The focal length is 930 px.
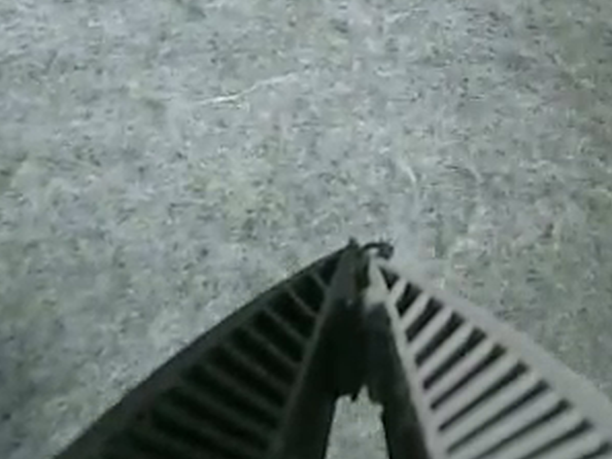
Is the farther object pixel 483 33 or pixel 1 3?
pixel 483 33

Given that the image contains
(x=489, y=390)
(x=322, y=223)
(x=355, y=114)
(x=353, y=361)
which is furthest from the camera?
(x=355, y=114)

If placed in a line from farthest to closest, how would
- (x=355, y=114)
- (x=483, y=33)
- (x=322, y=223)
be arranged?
(x=483, y=33)
(x=355, y=114)
(x=322, y=223)

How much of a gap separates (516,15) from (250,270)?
127mm

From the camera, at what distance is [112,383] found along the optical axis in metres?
0.201

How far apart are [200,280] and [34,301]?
1.36 inches

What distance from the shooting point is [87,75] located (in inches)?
9.68

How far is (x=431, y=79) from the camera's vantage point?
0.263 metres

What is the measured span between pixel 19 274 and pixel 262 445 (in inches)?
5.08

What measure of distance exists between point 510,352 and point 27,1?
0.197m

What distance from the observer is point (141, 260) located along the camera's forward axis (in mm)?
218

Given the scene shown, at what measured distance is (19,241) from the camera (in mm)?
217

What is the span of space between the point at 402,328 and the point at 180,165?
132mm

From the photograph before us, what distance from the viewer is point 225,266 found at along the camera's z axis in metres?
0.220

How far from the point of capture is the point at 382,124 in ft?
0.822

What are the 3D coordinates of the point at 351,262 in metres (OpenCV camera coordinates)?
(0.006, 0.004, 0.126)

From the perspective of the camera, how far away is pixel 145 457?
9.4 cm

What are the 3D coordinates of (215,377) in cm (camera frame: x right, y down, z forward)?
(-1.0, 1.6, 10.5)

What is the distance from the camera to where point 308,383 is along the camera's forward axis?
0.106 m

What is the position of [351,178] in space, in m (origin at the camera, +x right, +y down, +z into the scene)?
(0.012, -0.013, 0.239)

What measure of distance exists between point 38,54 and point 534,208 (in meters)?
0.135

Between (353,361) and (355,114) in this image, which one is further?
(355,114)
